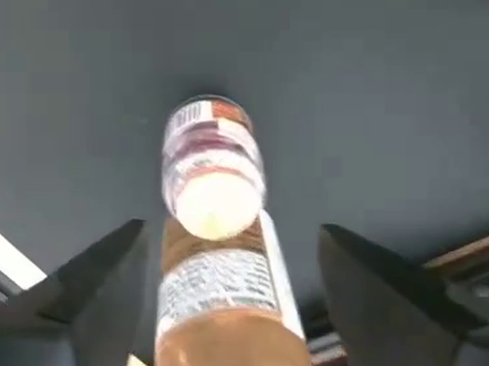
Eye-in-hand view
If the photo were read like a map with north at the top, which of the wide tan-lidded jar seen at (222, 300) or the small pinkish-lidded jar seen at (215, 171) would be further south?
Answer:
The wide tan-lidded jar.
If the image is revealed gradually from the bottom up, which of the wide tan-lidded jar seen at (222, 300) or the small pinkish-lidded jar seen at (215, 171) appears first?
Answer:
The wide tan-lidded jar.
